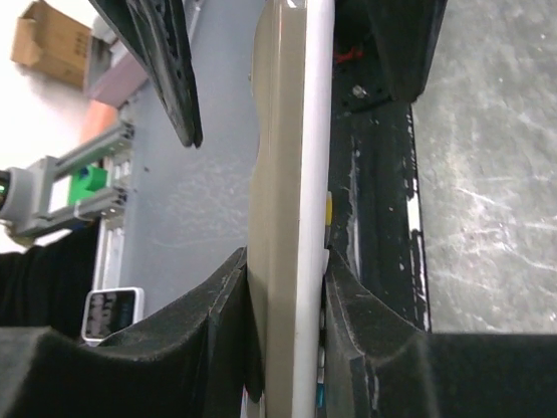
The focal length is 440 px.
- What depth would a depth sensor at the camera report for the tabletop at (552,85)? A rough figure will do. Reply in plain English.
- Estimated at 32cm.
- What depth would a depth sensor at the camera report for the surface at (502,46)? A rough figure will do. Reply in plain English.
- Estimated at 36cm.
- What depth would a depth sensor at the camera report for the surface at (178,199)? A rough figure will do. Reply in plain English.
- Estimated at 63cm.
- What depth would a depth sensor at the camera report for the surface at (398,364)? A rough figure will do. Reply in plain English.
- Estimated at 4cm.
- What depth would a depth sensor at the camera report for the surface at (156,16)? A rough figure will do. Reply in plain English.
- Estimated at 12cm.
